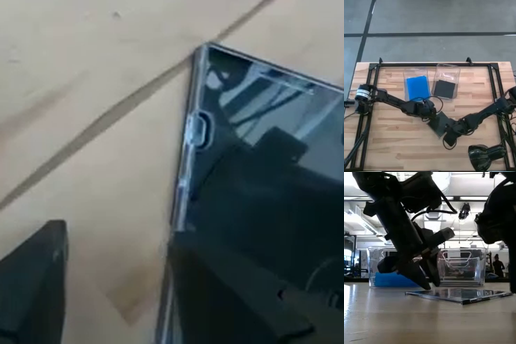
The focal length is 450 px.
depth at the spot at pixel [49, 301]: 76 mm
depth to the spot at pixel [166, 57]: 140 mm
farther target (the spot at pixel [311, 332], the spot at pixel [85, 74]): The spot at pixel [85, 74]
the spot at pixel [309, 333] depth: 64 mm
